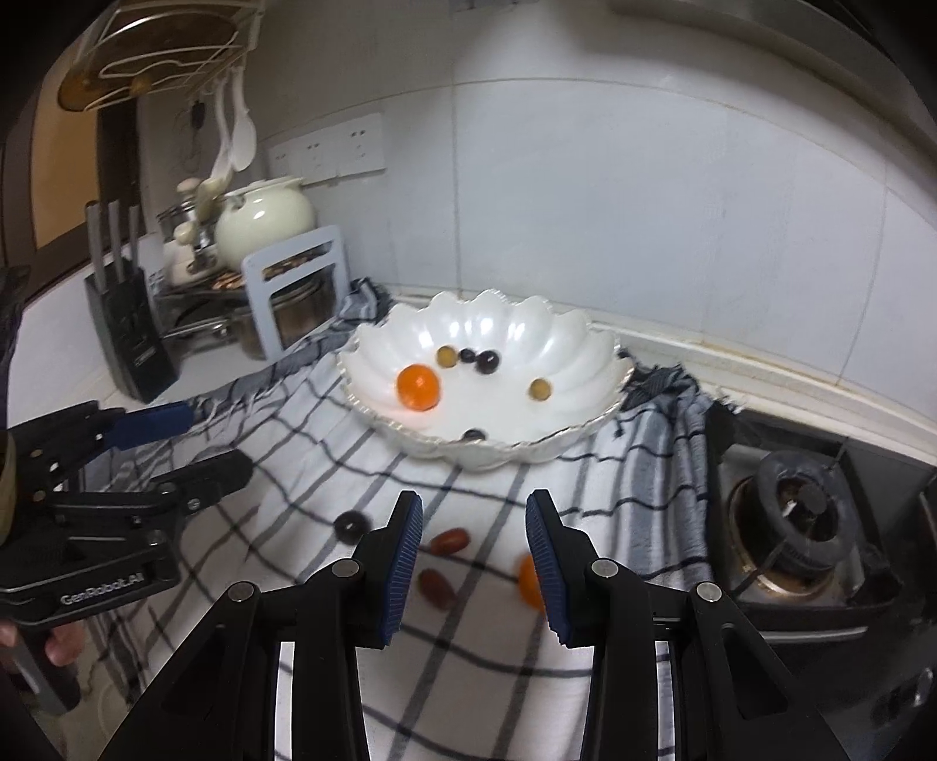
the orange fruit seen at (x=417, y=384) width:
42 millimeters.
greater camera distance (the orange fruit seen at (x=417, y=384), the bowl seen at (x=534, y=342)):
The bowl.
line length the bowl seen at (x=534, y=342) to the orange fruit seen at (x=417, y=384):
170 millimeters.
